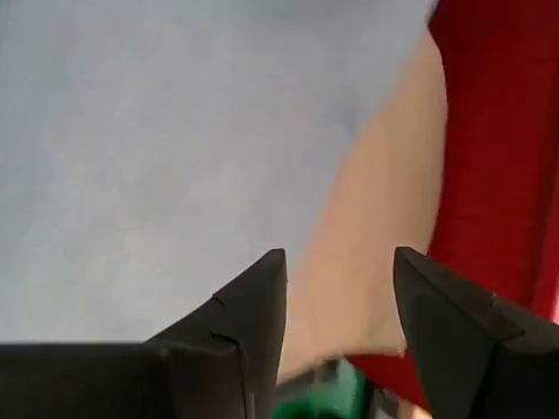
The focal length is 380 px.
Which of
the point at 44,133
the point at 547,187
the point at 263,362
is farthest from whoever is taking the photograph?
the point at 547,187

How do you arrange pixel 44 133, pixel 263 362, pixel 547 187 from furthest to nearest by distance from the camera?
pixel 547 187
pixel 44 133
pixel 263 362

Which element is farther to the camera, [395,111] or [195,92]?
[395,111]

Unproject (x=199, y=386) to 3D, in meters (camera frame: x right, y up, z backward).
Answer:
(-0.009, -0.020, -0.043)

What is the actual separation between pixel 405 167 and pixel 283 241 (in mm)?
127

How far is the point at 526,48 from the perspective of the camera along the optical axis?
28.1cm

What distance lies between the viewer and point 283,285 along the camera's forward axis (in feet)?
0.308

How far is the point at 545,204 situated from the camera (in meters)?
0.265

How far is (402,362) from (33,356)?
0.388 metres

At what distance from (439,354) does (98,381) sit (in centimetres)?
6.6

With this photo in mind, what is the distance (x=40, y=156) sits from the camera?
18.1 cm

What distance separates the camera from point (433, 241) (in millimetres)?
343

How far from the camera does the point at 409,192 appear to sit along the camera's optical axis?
0.312m

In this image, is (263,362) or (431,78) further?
(431,78)

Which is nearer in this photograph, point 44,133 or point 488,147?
point 44,133

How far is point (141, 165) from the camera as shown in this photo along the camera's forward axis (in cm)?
20.0

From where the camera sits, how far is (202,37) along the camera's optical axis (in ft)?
0.673

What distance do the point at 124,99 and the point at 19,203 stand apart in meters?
0.069

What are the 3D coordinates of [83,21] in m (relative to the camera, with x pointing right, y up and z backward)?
(-0.093, 0.089, -0.183)

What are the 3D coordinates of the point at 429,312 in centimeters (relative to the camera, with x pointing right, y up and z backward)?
(3.3, -2.2, -7.9)

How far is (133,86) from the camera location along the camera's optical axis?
0.196m

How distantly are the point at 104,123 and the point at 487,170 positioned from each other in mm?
287
